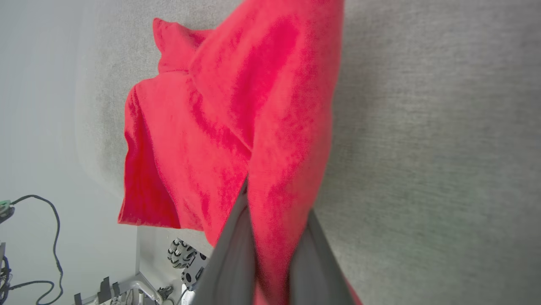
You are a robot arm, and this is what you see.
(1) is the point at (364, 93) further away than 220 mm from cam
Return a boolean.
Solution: false
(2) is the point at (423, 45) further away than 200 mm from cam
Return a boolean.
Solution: false
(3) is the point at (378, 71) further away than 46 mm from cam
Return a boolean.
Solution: true
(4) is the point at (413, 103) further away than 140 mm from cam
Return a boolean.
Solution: false
